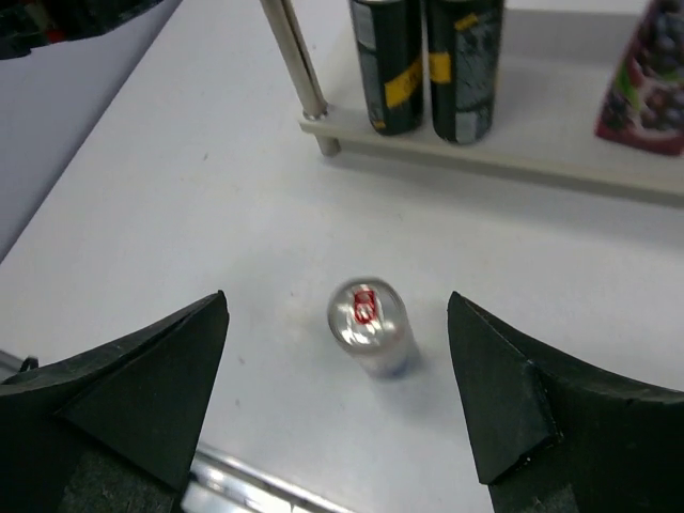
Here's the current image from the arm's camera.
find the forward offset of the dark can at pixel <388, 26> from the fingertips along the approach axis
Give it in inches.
about 9.7 in
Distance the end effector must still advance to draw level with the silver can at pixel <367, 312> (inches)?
about 2.7 in
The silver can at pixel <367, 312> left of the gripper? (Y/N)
N
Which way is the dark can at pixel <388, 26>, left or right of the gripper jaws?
right
